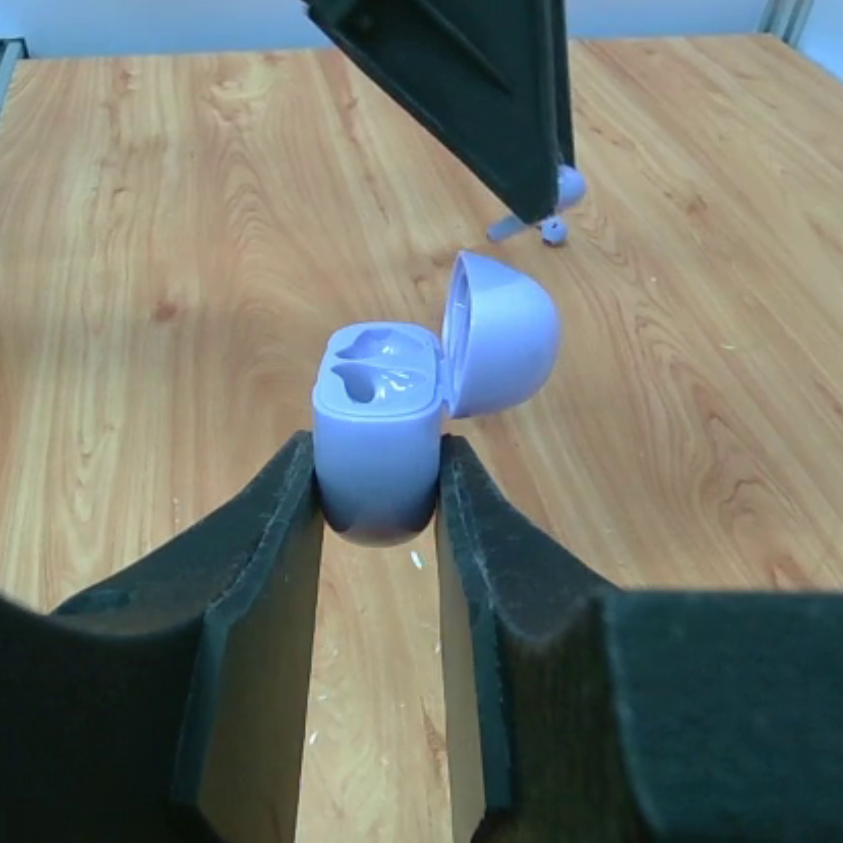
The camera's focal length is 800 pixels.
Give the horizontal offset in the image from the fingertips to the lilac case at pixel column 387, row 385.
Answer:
0.2 centimeters right
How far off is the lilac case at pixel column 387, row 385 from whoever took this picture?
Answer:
12.9 centimeters
